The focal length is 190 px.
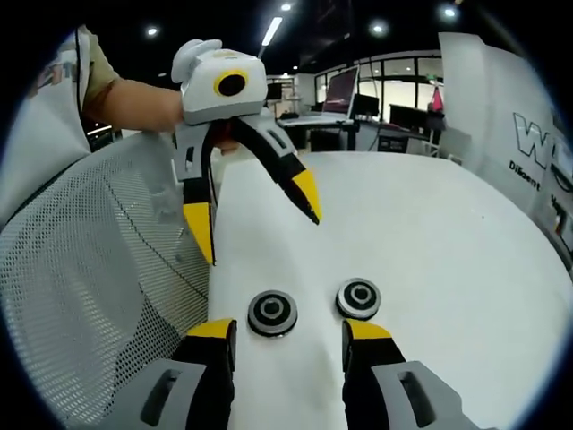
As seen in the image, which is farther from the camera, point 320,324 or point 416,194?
point 416,194

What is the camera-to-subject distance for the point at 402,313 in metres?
0.151

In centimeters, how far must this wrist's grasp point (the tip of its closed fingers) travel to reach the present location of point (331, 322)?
5.1

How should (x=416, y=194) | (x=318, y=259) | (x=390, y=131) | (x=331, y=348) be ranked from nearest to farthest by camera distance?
1. (x=331, y=348)
2. (x=318, y=259)
3. (x=416, y=194)
4. (x=390, y=131)

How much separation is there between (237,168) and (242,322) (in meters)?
0.440

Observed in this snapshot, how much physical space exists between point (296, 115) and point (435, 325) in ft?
3.035

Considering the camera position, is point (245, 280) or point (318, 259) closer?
point (245, 280)

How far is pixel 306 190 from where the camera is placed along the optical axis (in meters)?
0.164

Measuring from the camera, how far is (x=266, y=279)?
198mm

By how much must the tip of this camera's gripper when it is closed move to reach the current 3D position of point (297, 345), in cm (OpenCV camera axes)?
(0.3, 3.7, 1.3)

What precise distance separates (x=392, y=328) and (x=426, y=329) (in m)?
0.041

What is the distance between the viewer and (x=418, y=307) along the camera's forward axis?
0.153 metres

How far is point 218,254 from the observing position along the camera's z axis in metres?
0.230

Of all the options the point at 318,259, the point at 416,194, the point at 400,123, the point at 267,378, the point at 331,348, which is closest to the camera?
the point at 267,378

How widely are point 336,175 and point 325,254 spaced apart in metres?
0.276

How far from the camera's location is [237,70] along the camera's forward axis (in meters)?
0.108

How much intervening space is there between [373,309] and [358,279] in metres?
0.036

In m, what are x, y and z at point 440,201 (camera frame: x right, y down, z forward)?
(0.358, -0.063, 0.342)

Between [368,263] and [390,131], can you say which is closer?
[368,263]

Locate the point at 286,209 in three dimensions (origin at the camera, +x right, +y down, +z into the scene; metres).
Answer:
(-0.003, -0.030, 0.312)

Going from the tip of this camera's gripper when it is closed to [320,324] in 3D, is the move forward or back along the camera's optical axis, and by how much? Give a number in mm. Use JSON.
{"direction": "forward", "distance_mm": 28}

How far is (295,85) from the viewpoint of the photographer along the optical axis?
380.9cm

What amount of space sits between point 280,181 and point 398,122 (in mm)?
3369

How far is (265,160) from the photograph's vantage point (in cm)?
17.4

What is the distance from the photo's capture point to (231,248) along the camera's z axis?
23.9 cm

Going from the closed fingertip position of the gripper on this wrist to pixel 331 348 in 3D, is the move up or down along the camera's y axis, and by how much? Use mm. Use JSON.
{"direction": "down", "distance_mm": 40}

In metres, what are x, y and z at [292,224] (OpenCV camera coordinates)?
(0.005, -0.005, 0.277)
